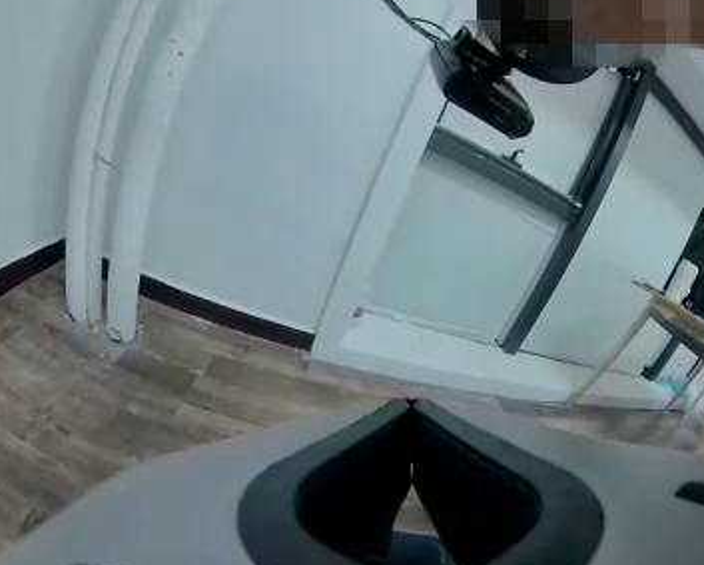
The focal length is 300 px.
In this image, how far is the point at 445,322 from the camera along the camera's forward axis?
4.567 feet

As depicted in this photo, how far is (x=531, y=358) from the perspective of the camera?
56.19 inches

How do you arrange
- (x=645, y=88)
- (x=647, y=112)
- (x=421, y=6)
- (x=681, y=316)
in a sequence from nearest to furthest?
(x=421, y=6) < (x=681, y=316) < (x=645, y=88) < (x=647, y=112)

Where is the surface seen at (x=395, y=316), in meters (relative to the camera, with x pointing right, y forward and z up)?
(0.192, 1.343, -0.153)

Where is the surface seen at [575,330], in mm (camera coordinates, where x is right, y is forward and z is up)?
(1249, 1440, -302)

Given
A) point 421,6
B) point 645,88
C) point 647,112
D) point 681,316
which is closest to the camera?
point 421,6

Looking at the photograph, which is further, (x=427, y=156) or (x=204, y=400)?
(x=427, y=156)

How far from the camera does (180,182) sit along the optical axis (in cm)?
82.4

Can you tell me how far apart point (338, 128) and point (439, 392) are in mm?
978

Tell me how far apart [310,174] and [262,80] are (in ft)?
0.949

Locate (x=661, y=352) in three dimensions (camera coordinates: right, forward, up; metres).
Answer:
(2.282, 1.579, -0.606)

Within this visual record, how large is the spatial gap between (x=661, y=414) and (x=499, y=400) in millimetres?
1598

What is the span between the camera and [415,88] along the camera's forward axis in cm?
71.4

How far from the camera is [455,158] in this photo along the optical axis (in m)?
1.046

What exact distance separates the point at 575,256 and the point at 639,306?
77.4 cm

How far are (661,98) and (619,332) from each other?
1.412 m

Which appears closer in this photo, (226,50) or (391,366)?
(226,50)

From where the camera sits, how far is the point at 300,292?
0.983 meters

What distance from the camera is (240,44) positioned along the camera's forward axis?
0.663 m

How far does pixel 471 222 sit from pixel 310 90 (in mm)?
814

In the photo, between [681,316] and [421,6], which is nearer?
[421,6]

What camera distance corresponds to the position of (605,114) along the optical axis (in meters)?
0.970

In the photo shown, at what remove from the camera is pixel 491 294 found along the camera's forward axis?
1333mm
